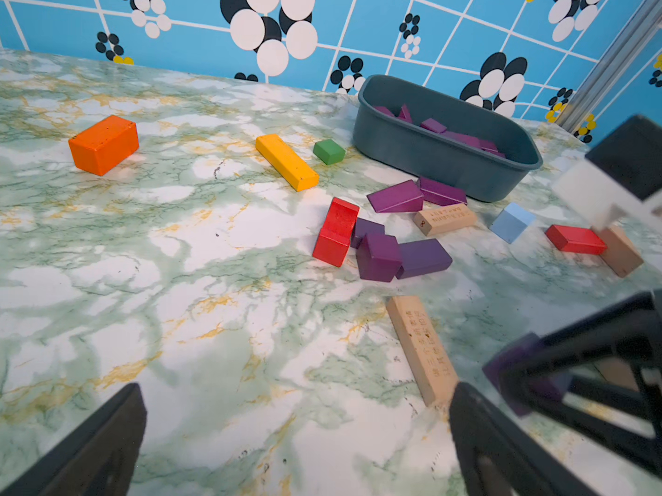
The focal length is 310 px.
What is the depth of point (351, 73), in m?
0.589
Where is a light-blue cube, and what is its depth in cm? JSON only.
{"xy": [511, 221], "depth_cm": 36.1}
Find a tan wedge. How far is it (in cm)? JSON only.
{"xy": [619, 251], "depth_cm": 37.0}
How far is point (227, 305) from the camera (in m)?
0.240
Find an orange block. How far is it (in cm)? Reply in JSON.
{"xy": [103, 144], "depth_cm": 29.7}
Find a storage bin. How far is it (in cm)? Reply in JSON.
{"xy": [428, 157], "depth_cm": 40.2}
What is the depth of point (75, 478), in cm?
6.7
